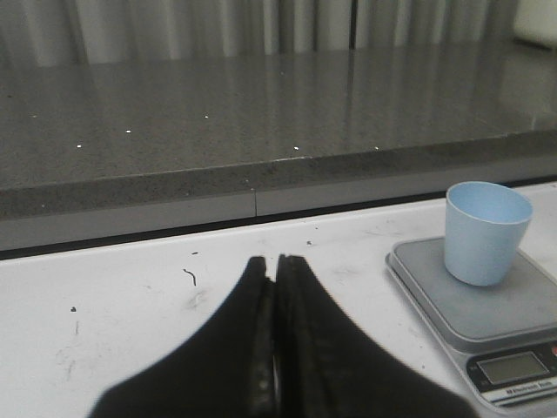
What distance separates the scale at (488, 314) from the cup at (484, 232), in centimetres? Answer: 7.7
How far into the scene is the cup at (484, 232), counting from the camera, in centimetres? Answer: 38.4
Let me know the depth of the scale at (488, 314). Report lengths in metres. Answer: 0.392
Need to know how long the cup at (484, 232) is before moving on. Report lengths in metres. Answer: 0.103
